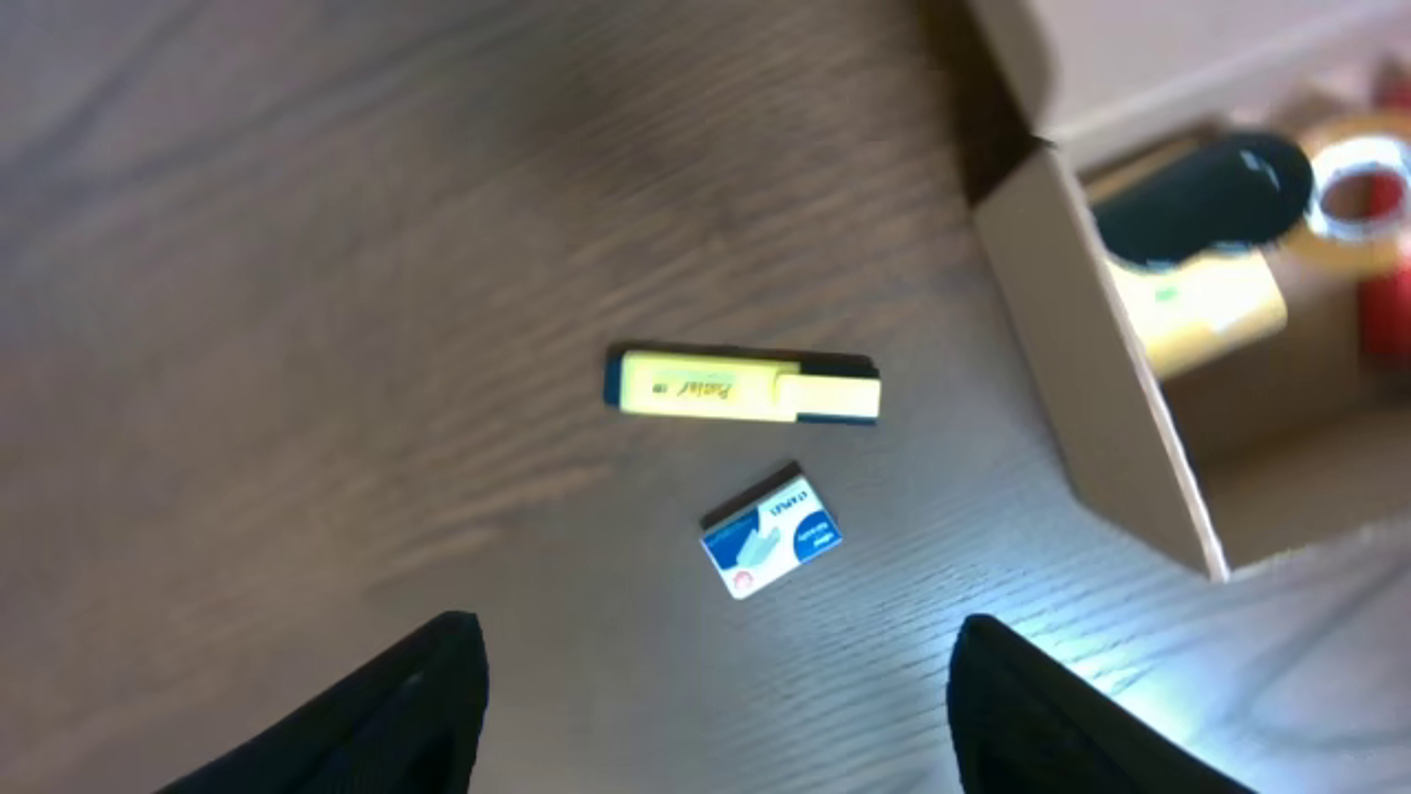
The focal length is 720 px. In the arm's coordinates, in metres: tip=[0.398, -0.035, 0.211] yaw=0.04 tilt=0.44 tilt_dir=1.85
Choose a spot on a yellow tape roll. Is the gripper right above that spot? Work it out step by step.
Yellow tape roll: at (1354, 146)
Where the gripper would land: (764, 461)
Offset right in the picture ≈ 0.212 m
Offset up in the picture ≈ 0.121 m
Picture right, in the arm's axes = (cos(yaw), sin(yaw)) = (cos(0.04), sin(0.04)) = (0.999, 0.040)
Picture up, in the arm's axes = (-sin(yaw), cos(yaw)) = (-0.040, 0.999)
Move = offset right · picture right + offset up · picture up = 0.212 · (0.999, 0.040) + 0.121 · (-0.040, 0.999) = (0.207, 0.129) m
Target = tip + move = (0.398, -0.035) + (0.207, 0.129) = (0.605, 0.094) m
Length of the move = √(0.207² + 0.129²) = 0.244 m
Lined up (within 0.02 m)? 0.244 ≥ 0.02, so no
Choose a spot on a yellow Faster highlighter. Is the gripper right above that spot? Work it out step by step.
Yellow Faster highlighter: at (669, 384)
Where the gripper would land: (764, 461)
Offset right in the picture ≈ -0.041 m
Offset up in the picture ≈ 0.034 m
Picture right, in the arm's axes = (cos(yaw), sin(yaw)) = (cos(0.04), sin(0.04)) = (0.999, 0.040)
Picture up, in the arm's axes = (-sin(yaw), cos(yaw)) = (-0.040, 0.999)
Move = offset right · picture right + offset up · picture up = -0.041 · (0.999, 0.040) + 0.034 · (-0.040, 0.999) = (-0.042, 0.032) m
Target = tip + move = (0.398, -0.035) + (-0.042, 0.032) = (0.356, -0.003) m
Length of the move = √((-0.042)² + 0.032²) = 0.053 m
Lined up (within 0.02 m)? 0.053 ≥ 0.02, so no
